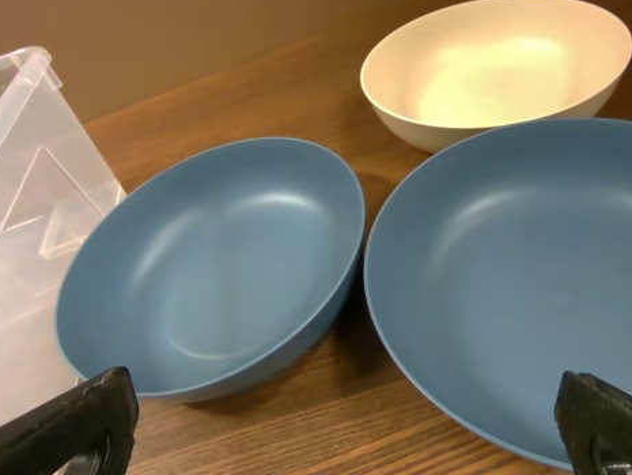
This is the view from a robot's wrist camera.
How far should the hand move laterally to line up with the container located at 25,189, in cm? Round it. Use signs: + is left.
+21

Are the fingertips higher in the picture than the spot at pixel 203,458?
yes

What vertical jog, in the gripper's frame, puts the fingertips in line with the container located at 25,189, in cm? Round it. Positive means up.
-2

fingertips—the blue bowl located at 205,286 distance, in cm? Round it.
24

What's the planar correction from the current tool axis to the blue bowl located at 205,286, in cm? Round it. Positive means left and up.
[+11, -10]

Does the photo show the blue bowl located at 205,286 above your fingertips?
yes

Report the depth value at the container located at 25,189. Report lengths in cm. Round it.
28

